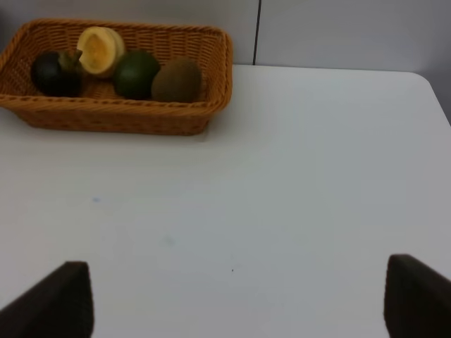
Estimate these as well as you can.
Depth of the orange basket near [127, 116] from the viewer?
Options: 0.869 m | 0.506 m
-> 0.506 m
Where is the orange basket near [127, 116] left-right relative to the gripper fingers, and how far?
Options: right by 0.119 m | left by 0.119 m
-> left by 0.119 m
